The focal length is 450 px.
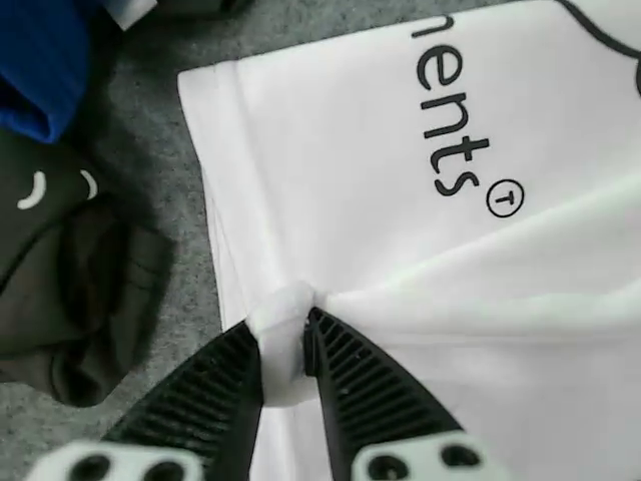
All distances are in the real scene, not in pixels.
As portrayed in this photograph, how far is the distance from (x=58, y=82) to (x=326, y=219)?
7.8 cm

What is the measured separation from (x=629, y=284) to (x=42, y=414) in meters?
0.20

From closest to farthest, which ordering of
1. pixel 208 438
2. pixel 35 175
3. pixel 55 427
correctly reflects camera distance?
pixel 208 438
pixel 35 175
pixel 55 427

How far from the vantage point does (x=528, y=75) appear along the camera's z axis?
0.449ft

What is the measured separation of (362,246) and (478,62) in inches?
2.56

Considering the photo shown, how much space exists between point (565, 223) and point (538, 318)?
28mm

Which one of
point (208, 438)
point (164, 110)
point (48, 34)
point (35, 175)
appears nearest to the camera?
point (208, 438)

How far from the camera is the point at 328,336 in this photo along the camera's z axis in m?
0.12

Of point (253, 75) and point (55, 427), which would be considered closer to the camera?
point (253, 75)

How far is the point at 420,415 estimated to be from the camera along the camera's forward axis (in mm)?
86

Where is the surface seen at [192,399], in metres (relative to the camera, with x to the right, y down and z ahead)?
(-0.023, 0.032, 0.091)

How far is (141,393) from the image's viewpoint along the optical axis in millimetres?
167

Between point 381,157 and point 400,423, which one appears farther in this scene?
point 381,157

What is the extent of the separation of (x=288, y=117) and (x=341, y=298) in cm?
5.8

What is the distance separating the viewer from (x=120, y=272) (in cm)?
14.7

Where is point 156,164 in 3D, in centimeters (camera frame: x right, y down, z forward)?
(-5.1, -2.4, 15.1)

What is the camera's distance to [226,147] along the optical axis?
14.6cm

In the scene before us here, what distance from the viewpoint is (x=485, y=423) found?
5.68 inches

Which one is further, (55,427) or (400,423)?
(55,427)

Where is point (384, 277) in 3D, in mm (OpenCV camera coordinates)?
(23, 13, 141)

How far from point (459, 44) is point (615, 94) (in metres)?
0.05

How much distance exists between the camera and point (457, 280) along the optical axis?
0.14 meters

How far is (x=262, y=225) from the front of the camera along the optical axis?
0.14 m
